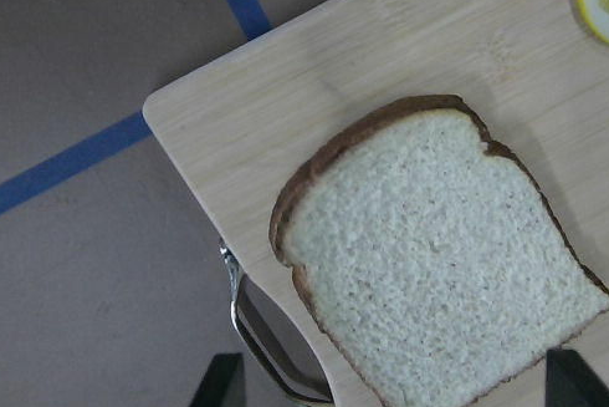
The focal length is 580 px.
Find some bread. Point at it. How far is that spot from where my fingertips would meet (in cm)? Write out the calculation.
Where the fingertips would meet: at (391, 370), depth ≈ 16.0 cm
Bread: at (423, 242), depth ≈ 22.3 cm
Forward = object depth - fingertip depth = 22.3 - 16.0 = 6.3 cm
Right of the fingertips ≈ 1.7 cm
Down from the fingertips ≈ -2.7 cm
Total distance = √(forward² + right² + down²) = √(6.3² + 1.7² + (-2.7)²) = 7.1 cm
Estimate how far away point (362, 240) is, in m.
0.218
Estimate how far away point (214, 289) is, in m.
0.245
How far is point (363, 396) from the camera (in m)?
0.262
